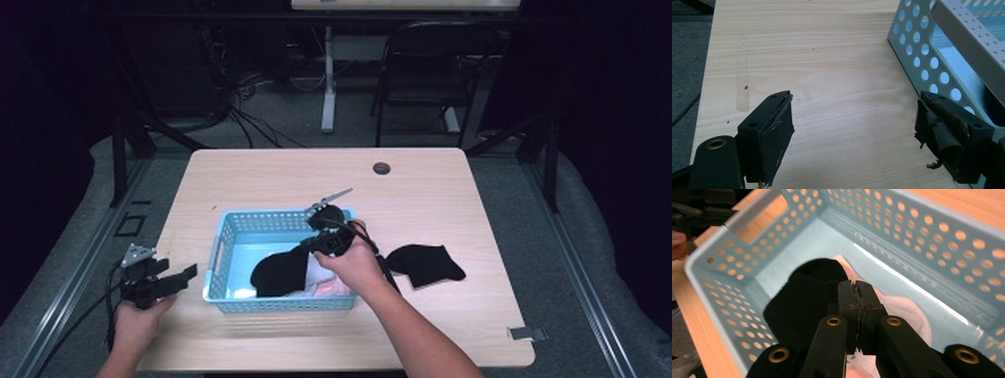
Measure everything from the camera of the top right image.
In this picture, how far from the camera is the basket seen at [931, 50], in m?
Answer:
It's about 0.151 meters away.
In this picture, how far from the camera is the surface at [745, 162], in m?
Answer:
It's about 0.069 meters away.
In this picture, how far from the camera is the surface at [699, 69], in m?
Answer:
It's about 0.913 meters away.
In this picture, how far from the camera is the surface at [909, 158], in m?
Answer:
It's about 0.149 meters away.
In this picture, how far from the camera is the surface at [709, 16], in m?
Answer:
It's about 1.100 meters away.
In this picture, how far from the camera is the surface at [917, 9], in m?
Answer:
It's about 0.165 meters away.
